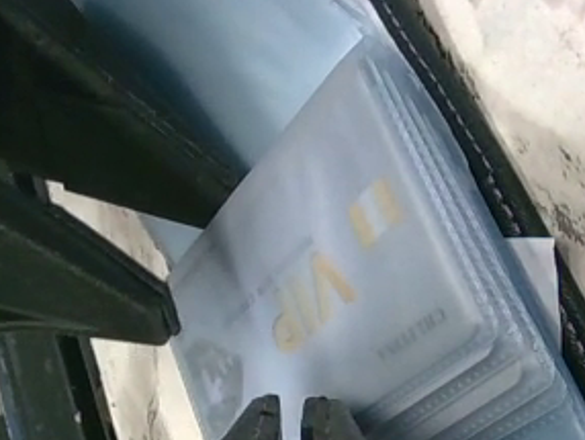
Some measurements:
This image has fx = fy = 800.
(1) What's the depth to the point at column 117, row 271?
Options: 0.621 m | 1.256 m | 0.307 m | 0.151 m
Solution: 0.151 m
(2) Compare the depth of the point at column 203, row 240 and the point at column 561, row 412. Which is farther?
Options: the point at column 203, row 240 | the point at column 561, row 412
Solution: the point at column 203, row 240
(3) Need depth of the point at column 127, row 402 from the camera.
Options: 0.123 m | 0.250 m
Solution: 0.250 m
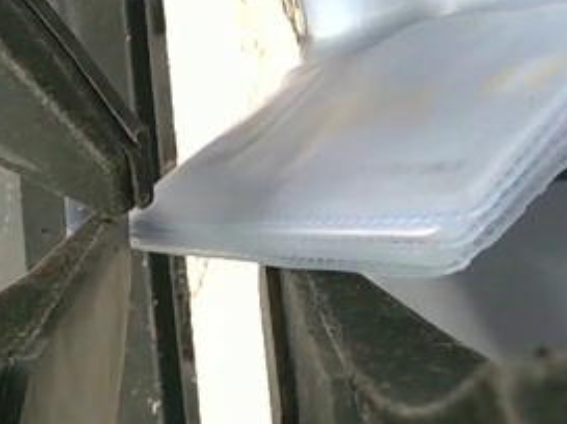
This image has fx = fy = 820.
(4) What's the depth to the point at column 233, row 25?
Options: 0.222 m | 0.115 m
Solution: 0.222 m
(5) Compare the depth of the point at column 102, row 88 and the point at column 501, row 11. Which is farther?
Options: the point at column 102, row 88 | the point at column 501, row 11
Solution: the point at column 501, row 11
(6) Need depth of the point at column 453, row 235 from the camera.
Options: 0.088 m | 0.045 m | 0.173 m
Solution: 0.088 m
